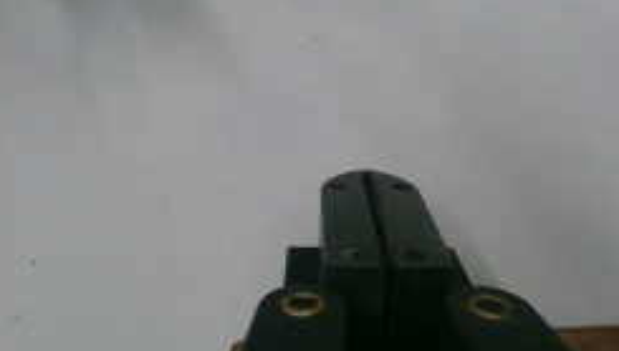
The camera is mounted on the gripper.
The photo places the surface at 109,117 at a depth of 6in.
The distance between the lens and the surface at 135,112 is 6in.
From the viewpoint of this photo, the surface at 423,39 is 6in away.
